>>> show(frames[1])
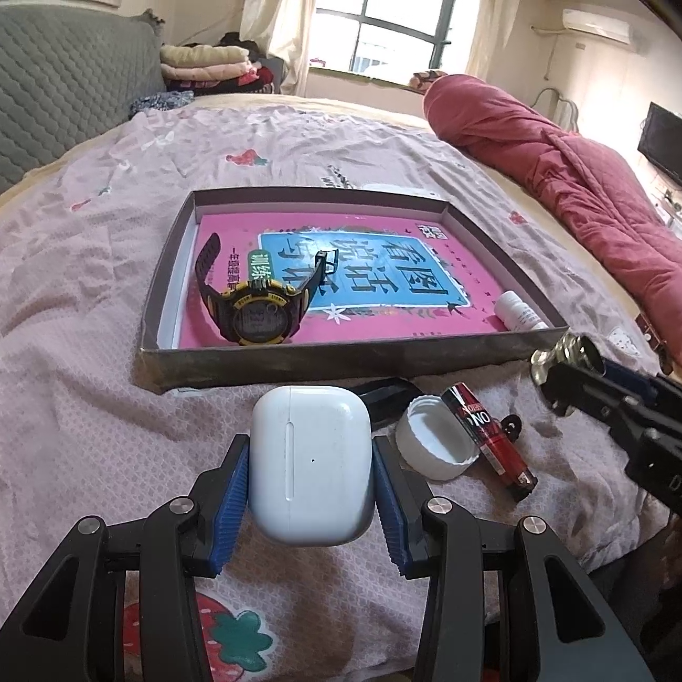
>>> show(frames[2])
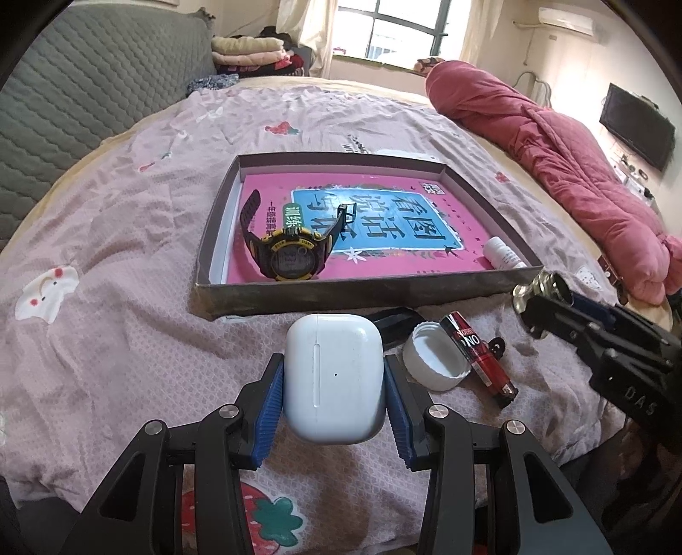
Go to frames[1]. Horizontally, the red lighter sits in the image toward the right.
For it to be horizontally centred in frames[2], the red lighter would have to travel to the left.
